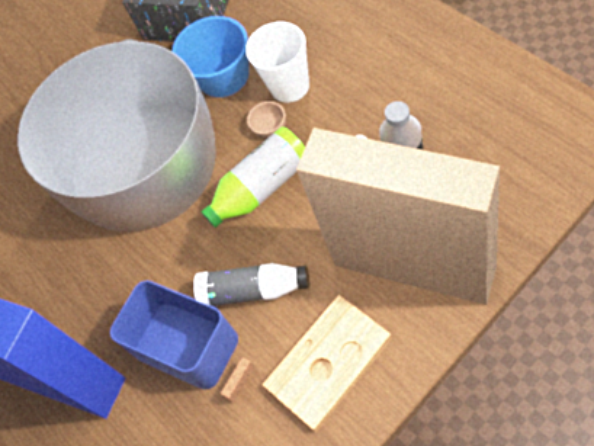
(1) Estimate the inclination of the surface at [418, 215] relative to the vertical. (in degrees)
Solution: 0°
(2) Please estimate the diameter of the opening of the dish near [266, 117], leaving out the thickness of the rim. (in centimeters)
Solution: 5.1cm
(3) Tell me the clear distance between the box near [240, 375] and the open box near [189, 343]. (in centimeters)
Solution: 2.1cm
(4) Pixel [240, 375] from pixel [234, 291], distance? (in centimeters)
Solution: 10.6cm
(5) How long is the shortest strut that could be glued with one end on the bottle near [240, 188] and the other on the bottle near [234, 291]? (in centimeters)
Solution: 6.4cm
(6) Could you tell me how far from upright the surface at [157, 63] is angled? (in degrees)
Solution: 3°
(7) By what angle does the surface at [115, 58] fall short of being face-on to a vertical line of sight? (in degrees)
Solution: 88°
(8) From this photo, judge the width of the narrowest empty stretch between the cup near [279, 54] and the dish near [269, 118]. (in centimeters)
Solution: 1.5cm
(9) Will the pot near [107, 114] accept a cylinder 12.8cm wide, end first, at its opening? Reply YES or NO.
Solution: YES
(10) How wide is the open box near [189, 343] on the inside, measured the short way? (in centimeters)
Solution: 7.9cm
